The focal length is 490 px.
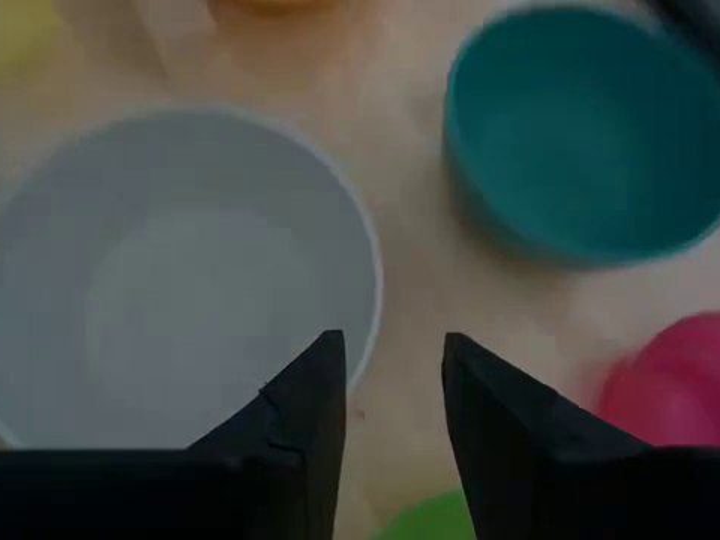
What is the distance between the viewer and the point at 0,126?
0.935 feet

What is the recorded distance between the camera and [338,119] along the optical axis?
12.28 inches

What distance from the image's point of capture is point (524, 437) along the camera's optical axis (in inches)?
2.50

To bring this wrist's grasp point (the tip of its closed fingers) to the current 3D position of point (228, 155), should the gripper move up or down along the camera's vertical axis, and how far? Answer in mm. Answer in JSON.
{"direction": "up", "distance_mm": 79}

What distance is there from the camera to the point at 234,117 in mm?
232

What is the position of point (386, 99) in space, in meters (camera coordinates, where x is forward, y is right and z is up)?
(0.321, 0.017, 0.112)

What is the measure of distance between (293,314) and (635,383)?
0.19 metres

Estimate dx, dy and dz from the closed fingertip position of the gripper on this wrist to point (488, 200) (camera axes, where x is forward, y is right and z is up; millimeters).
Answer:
(114, 51, 51)

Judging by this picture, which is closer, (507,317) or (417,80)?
(507,317)

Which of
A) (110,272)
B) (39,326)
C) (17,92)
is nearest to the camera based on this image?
(39,326)

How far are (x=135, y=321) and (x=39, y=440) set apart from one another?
0.253ft

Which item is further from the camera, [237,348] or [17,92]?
[17,92]

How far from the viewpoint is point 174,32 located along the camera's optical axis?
1.053ft

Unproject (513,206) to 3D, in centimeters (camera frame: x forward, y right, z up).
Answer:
(29.2, 9.1, 3.8)

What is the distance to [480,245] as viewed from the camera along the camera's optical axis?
0.961ft

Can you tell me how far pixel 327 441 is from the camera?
7.8cm

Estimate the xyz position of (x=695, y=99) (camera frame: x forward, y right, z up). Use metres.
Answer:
(0.265, 0.180, 0.091)

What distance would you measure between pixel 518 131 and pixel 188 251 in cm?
21.1

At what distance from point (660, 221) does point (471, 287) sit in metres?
0.10

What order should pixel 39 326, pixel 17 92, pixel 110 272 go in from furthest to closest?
pixel 17 92 > pixel 110 272 > pixel 39 326

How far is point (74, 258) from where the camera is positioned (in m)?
0.25

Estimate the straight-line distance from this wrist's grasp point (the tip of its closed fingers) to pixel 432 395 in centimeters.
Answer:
16.2

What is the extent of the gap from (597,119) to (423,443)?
0.22 meters

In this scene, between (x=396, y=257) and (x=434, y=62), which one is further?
(x=434, y=62)

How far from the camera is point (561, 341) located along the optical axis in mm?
279

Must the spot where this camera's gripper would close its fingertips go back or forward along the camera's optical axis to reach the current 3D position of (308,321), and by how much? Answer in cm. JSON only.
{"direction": "forward", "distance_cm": 15.6}

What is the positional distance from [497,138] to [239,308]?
0.18 m
